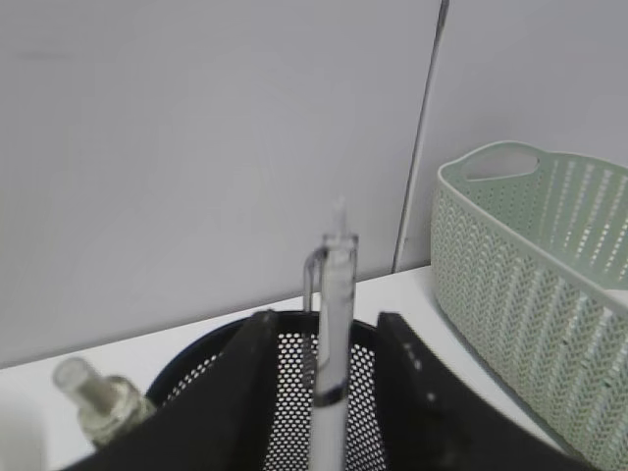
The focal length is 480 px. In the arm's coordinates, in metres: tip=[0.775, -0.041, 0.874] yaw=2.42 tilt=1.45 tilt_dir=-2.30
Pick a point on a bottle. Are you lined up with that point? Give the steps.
Bottle: at (112, 406)
Going straight down, the gripper lands at: (325, 359)
Offset right in the picture ≈ -0.046 m
Offset up in the picture ≈ -0.018 m
Picture right, in the arm's axes = (cos(yaw), sin(yaw)) = (cos(2.42), sin(2.42)) = (-0.751, 0.661)
Picture up, in the arm's axes = (-sin(yaw), cos(yaw)) = (-0.661, -0.751)
Move = offset right * picture right + offset up * picture up = -0.046 * (-0.751, 0.661) + (-0.018) * (-0.661, -0.751) = (0.046, -0.017) m
New position = tip + move = (0.775, -0.041) + (0.046, -0.017) = (0.821, -0.058) m
Distance to move = sqrt(0.046^2 + (-0.017)^2) = 0.049 m
Lined up (within 0.02 m)? 0.049 >= 0.02, so no
